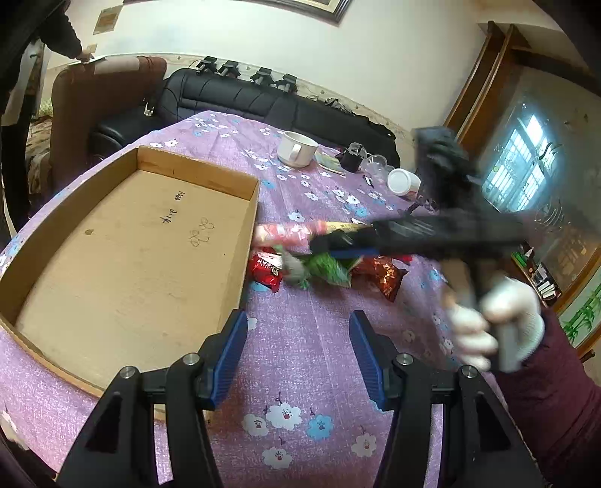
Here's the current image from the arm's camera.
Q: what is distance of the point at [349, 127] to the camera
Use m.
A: 1.411m
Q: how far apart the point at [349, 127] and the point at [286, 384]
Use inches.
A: 64.4in
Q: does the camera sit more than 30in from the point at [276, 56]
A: yes
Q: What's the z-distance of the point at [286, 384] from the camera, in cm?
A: 15.9cm
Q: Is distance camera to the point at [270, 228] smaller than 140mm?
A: no
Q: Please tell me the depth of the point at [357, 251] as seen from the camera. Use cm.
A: 18.6cm
